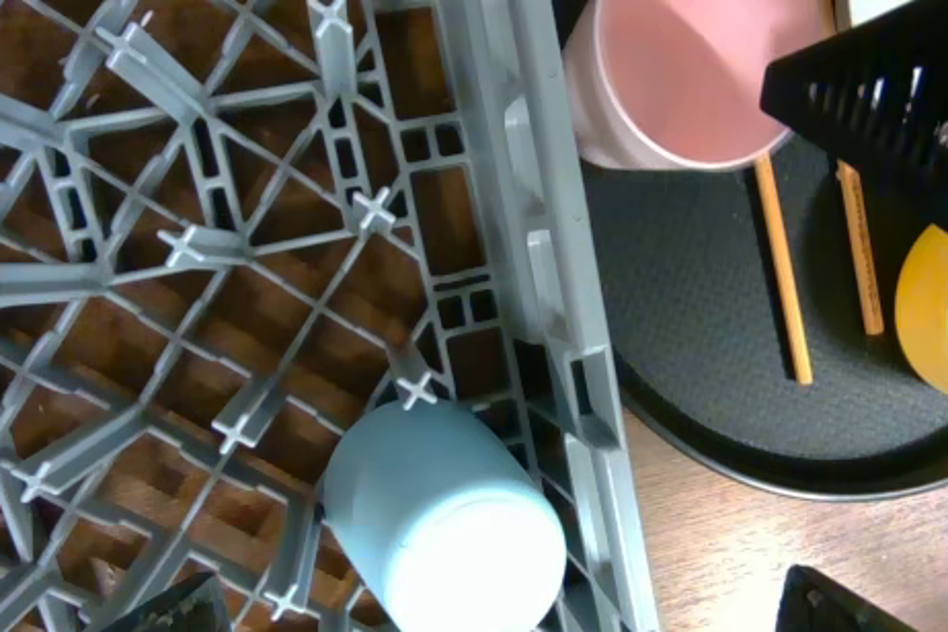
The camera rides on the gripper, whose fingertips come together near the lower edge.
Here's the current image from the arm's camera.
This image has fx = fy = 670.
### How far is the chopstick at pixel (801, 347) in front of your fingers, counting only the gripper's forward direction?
Roughly 22.0 centimetres.

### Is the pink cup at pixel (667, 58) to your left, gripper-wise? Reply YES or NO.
NO.

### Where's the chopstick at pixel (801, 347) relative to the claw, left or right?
Right.

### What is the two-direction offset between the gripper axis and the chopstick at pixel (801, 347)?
14.1 centimetres right; 5.8 centimetres down.

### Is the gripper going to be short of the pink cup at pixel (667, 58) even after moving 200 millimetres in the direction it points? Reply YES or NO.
NO.

